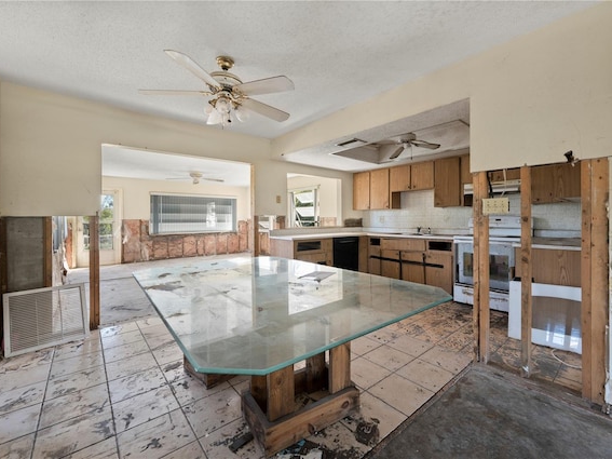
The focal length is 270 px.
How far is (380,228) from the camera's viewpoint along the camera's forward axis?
564 centimetres

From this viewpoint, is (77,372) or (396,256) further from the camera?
(396,256)

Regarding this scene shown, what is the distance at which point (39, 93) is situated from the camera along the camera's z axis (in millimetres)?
2797

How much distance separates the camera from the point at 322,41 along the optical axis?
1954mm

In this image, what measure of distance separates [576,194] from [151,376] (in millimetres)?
4472

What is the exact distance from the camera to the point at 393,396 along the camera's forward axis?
1785 millimetres

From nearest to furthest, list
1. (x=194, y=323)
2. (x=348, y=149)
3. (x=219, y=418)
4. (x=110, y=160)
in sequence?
1. (x=194, y=323)
2. (x=219, y=418)
3. (x=348, y=149)
4. (x=110, y=160)

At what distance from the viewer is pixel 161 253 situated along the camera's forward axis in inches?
313

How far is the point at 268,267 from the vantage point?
2.52m

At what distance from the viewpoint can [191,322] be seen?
46.6 inches

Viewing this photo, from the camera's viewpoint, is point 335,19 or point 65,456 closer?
point 65,456

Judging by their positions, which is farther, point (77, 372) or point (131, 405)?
point (77, 372)

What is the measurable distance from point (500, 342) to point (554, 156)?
5.64 feet

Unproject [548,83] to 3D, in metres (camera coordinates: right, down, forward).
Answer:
(1.61, -0.97, 1.73)

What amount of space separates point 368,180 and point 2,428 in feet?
17.2

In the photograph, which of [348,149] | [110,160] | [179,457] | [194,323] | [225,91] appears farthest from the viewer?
[110,160]

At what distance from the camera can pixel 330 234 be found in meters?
4.74

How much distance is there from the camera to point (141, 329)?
307 cm

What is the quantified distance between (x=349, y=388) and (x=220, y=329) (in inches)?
38.9

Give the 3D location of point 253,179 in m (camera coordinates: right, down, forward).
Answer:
(-0.81, -0.77, 4.33)

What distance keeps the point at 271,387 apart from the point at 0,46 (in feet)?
10.00

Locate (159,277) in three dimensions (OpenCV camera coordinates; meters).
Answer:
(-1.11, 0.36, 2.16)

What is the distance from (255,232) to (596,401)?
390cm
